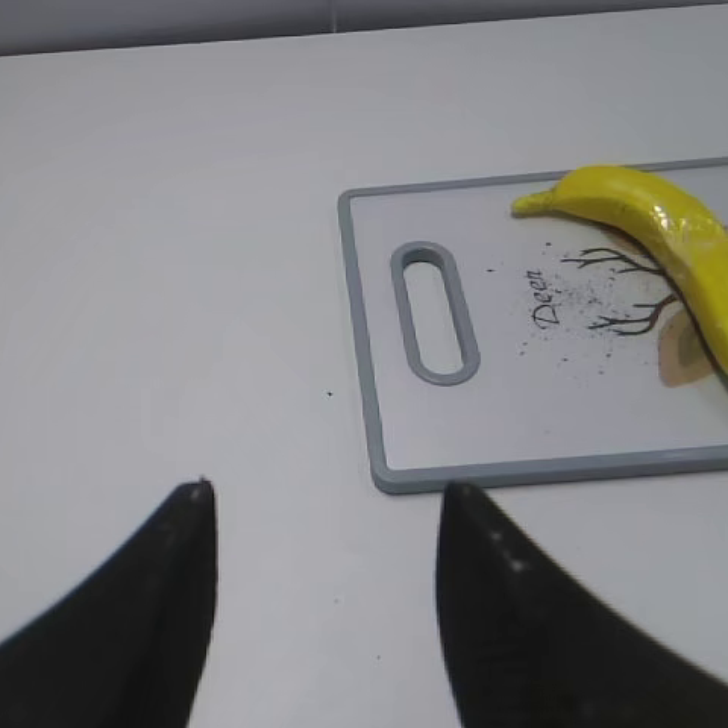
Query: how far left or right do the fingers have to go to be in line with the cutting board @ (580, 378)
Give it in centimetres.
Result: Right 14.0cm
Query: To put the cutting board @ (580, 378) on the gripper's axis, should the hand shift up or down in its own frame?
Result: Down
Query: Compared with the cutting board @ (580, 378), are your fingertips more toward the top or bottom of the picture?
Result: Bottom
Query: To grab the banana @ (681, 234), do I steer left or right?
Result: Right
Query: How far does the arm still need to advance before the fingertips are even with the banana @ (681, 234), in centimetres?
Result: 32.3cm
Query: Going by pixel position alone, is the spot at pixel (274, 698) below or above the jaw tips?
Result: Below
